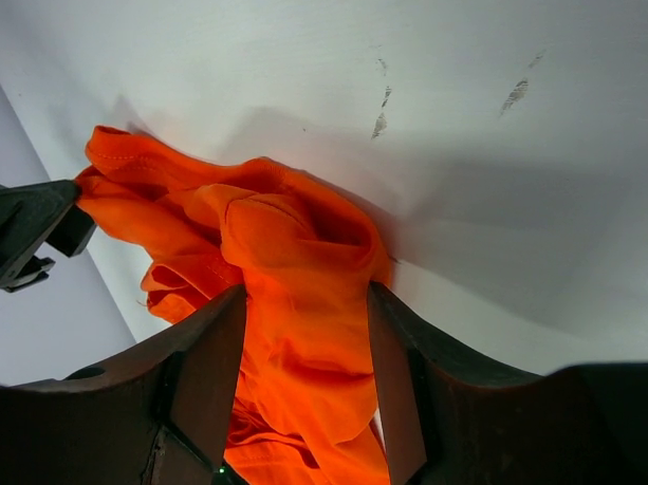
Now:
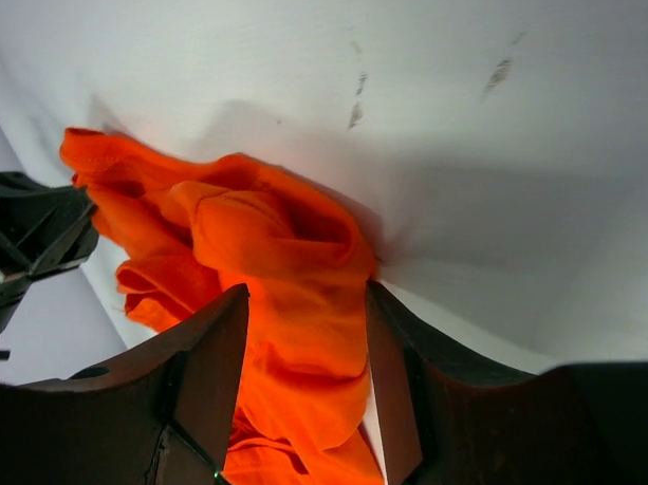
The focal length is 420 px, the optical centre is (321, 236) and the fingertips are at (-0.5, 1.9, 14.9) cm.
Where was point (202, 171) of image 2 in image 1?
[227, 174]
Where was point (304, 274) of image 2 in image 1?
[324, 274]
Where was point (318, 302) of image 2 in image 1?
[335, 301]
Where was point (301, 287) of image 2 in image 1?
[320, 287]
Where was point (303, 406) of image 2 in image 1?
[317, 401]
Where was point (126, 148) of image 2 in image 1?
[151, 148]
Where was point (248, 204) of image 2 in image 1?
[275, 207]
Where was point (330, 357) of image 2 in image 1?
[345, 354]
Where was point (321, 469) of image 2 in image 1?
[332, 463]
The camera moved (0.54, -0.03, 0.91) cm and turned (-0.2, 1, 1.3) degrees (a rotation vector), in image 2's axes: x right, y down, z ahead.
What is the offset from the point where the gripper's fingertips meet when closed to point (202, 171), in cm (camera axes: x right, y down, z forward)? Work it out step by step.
Same point in image 1: (227, 174)
Lens distortion: small
With the camera's turn undone = (227, 174) rotated by (0.2, -1, -1.3) degrees = (218, 174)
Parallax in x = 218 - 202 = 16 px
Pixels from centre = 218 - 321 = -103 px
Depth = (focal length × move right - pixels from centre × move ahead) / parallax = (420 × 0.54 - (-103) × 0.91) / 16 = (226.8 - (-93.73)) / 16 = 320.53 / 16 = 20.0 cm
Right of the camera = (x - centre x) × depth / focal length = (202 - 321) × 20.0 / 420 = -5.7 cm
Down from the camera = (y - centre y) × depth / focal length = (171 - 236) × 20.0 / 420 = -3.1 cm
Offset = (right, down, depth) - fingertips = (-5.7, -3.1, 20.0) - (-0.5, 1.9, 14.9) = (-5.2, -5.0, 5.1) cm
Between the fingers? no
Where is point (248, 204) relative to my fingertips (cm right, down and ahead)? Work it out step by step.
Same point in image 1: (275, 207)
Lens distortion: small
With the camera's turn undone = (275, 207) rotated by (0.2, -1, -1.3) degrees = (267, 207)
Parallax in x = 267 - 248 = 19 px
Pixels from centre = 267 - 321 = -54 px
Depth = (focal length × move right - pixels from centre × move ahead) / parallax = (420 × 0.54 - (-54) × 0.91) / 19 = (226.8 - (-49.14)) / 19 = 275.94 / 19 = 14.5 cm
Right of the camera = (x - centre x) × depth / focal length = (248 - 321) × 14.5 / 420 = -2.5 cm
Down from the camera = (y - centre y) × depth / focal length = (204 - 236) × 14.5 / 420 = -1.1 cm
Offset = (right, down, depth) - fingertips = (-2.5, -1.1, 14.5) - (-0.5, 1.9, 14.9) = (-2.0, -3.0, -0.4) cm
Between the fingers? no
